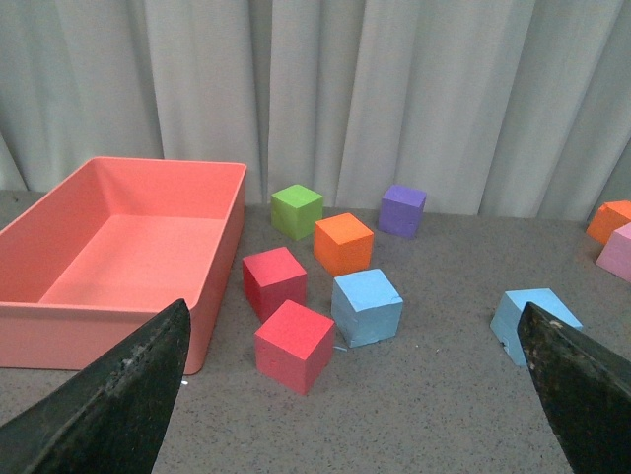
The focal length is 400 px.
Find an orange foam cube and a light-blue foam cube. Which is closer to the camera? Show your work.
Orange foam cube: pixel (342, 241), depth ≈ 53.0 cm
Light-blue foam cube: pixel (367, 308), depth ≈ 42.3 cm
Depths: 42.3 < 53.0
Closer: light-blue foam cube
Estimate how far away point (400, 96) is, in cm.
61.6
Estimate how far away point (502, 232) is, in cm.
69.0
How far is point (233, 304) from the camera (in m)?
0.50
